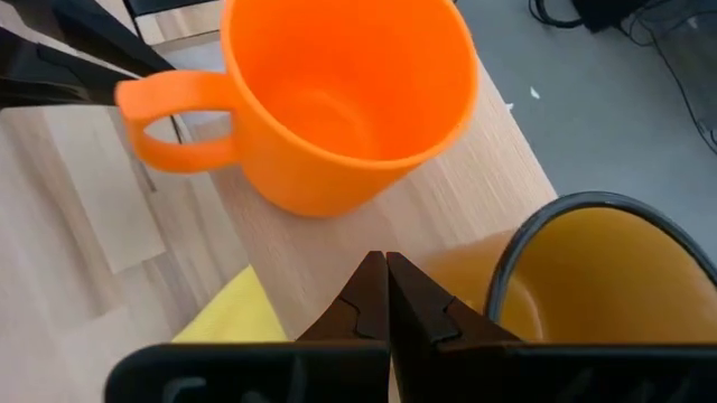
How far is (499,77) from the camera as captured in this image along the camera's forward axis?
5.164ft

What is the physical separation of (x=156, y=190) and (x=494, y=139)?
27.3 cm

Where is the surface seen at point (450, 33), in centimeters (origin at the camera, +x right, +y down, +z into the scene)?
(3.5, -6.2, 13.2)

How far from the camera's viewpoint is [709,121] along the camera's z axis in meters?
1.952

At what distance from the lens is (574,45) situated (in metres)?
1.782

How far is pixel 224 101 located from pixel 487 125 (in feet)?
0.598

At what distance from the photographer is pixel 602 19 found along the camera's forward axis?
182.7 cm

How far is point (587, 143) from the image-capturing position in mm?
1637

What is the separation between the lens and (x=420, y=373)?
2.76 inches

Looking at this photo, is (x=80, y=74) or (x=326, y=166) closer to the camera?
(x=326, y=166)

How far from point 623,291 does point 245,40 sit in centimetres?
17.7

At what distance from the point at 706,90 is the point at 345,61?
2746mm

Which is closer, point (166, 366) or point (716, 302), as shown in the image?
point (166, 366)

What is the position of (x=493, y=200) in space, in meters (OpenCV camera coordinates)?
(0.086, -0.001, 0.228)

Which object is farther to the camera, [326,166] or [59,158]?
[59,158]

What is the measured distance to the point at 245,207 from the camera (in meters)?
0.183

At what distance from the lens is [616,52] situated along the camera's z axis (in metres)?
1.874
